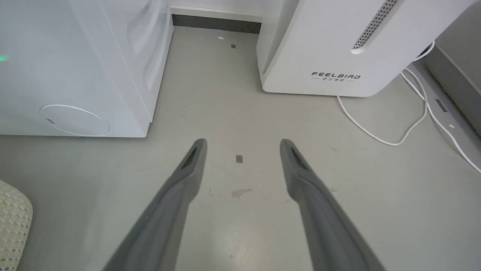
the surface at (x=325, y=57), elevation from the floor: 16 cm.
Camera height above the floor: 41 cm.
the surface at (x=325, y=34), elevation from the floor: 22 cm.
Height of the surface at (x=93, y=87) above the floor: 19 cm.
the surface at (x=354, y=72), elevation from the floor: 12 cm.
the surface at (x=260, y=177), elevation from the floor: 0 cm.
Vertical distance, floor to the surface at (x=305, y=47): 18 cm.
